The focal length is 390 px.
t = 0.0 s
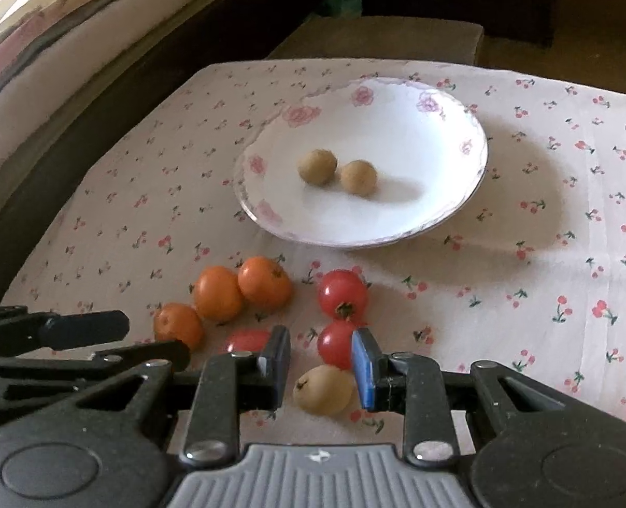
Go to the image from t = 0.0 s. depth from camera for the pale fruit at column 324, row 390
18.2 cm

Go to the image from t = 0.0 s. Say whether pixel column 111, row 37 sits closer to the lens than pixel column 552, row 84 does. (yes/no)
no

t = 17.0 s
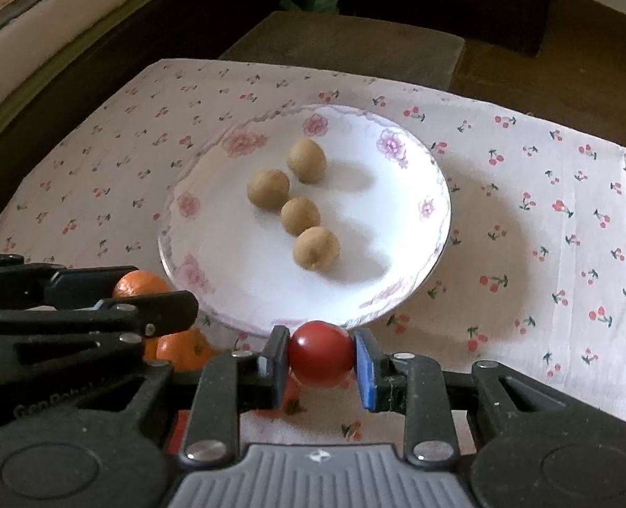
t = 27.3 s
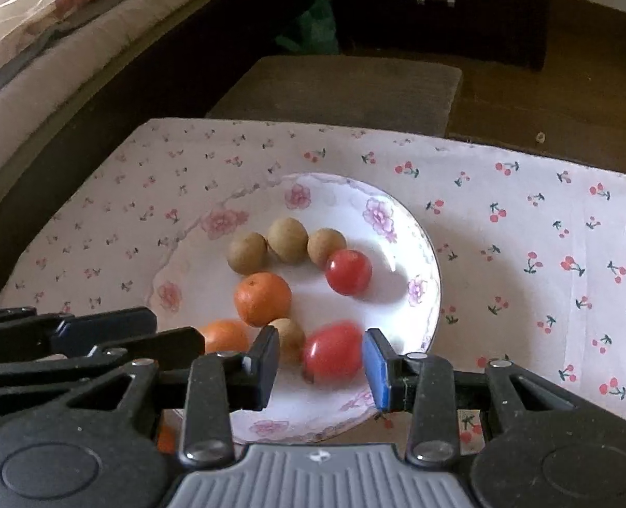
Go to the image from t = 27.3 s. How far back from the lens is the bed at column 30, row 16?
28.8 cm

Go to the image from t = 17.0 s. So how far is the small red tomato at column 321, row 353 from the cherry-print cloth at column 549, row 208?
21.6 cm

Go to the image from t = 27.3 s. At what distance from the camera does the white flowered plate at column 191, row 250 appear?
26.3 cm

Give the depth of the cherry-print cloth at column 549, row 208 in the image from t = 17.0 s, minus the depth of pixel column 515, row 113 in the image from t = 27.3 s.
-45.1 cm

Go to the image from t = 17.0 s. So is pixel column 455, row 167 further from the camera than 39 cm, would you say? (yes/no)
no

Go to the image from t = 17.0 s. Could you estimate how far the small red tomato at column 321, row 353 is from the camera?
12.9 cm

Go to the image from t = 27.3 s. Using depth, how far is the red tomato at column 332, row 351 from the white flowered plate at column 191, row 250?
13.0 cm

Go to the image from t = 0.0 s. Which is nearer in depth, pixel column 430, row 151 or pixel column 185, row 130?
pixel column 430, row 151

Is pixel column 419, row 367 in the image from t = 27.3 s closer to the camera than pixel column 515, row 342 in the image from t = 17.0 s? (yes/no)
yes

